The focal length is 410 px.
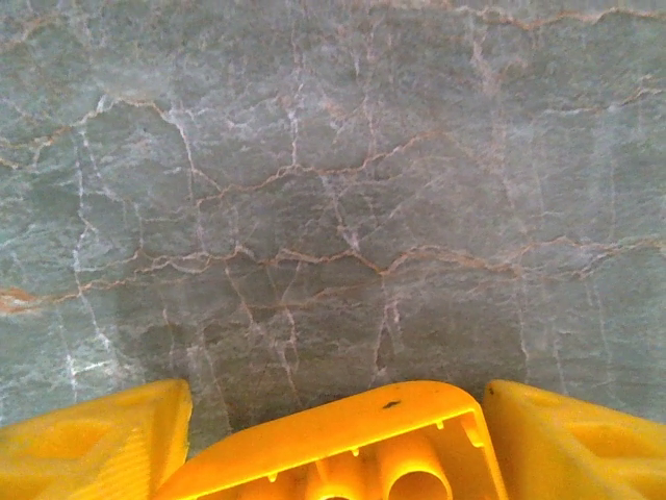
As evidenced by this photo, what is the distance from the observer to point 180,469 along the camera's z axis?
0.082 meters

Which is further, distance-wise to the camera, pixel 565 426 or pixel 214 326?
pixel 214 326

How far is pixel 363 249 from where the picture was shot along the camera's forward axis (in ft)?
0.303

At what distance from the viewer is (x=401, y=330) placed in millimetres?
94

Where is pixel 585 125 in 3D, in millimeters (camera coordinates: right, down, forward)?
(56, -27, 90)

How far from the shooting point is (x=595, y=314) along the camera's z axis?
94mm

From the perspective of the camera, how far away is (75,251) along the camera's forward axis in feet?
0.302

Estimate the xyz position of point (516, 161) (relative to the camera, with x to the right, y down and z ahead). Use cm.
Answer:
(4.0, -1.9, 9.1)

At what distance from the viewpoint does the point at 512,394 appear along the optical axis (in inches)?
3.20

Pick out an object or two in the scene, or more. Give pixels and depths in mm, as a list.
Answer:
- yellow brick [343,443]: 72 mm

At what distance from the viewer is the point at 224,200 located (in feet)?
0.299

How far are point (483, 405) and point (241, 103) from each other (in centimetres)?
8.9

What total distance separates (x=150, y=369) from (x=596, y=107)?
0.387 ft

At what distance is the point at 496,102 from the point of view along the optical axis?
0.295 ft

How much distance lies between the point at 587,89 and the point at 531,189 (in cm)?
2.5

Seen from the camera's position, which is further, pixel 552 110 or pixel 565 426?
pixel 552 110

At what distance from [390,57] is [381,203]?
0.032m
